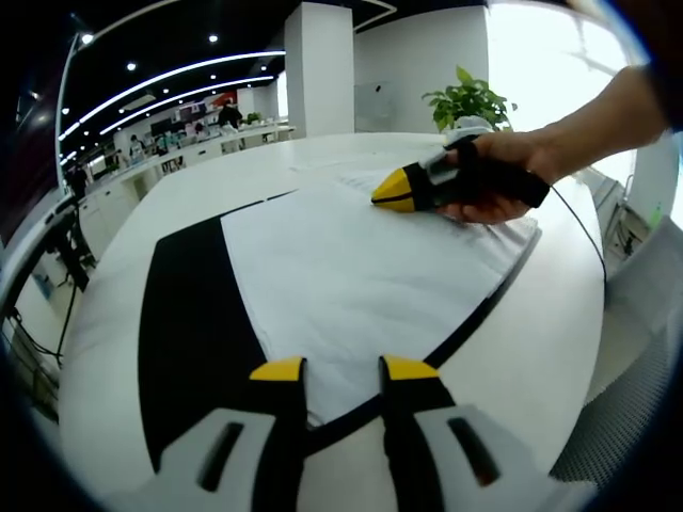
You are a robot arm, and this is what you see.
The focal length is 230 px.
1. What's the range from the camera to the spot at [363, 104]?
301.9 cm
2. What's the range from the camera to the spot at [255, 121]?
444.7 cm
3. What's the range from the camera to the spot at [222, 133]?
252.0 cm
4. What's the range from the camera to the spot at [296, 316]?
15.1 cm
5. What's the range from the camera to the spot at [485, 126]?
21.9 cm
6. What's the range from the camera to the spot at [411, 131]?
262.8 cm
